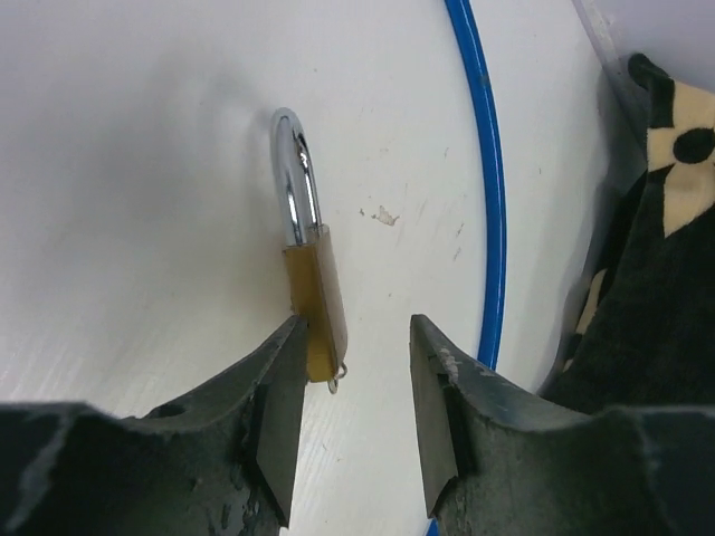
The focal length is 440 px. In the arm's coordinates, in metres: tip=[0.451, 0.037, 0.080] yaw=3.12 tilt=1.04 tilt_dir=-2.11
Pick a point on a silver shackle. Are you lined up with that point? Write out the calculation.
Silver shackle: pixel (292, 162)
Where the gripper would land, going straight down: (267, 306)
Gap right in the picture ≈ 0.007 m
Gap up in the picture ≈ 0.064 m
Picture right, in the arm's axes = (cos(yaw), sin(yaw)) = (cos(3.12), sin(3.12)) = (-1.000, 0.022)
Picture up, in the arm's axes = (-sin(yaw), cos(yaw)) = (-0.022, -1.000)
Move = gap right × picture right + gap up × picture up = 0.007 × (-1.000, 0.022) + 0.064 × (-0.022, -1.000) = (-0.008, -0.064) m
Target = tip + move = (0.451, 0.037) + (-0.008, -0.064) = (0.443, -0.027) m
Length of the move = √((-0.008)² + (-0.064)²) = 0.064 m
Lined up (within 0.02 m)? 0.064 ≥ 0.02, so no
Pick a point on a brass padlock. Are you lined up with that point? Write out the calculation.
Brass padlock: pixel (308, 257)
Where the gripper would land, going straight down: (267, 306)
Gap right in the picture ≈ 0.005 m
Gap up in the picture ≈ 0.022 m
Picture right, in the arm's axes = (cos(yaw), sin(yaw)) = (cos(3.12), sin(3.12)) = (-1.000, 0.022)
Picture up, in the arm's axes = (-sin(yaw), cos(yaw)) = (-0.022, -1.000)
Move = gap right × picture right + gap up × picture up = 0.005 × (-1.000, 0.022) + 0.022 × (-0.022, -1.000) = (-0.005, -0.022) m
Target = tip + move = (0.451, 0.037) + (-0.005, -0.022) = (0.446, 0.015) m
Length of the move = √((-0.005)² + (-0.022)²) = 0.023 m
Lined up (within 0.02 m)? 0.023 ≥ 0.02, so no
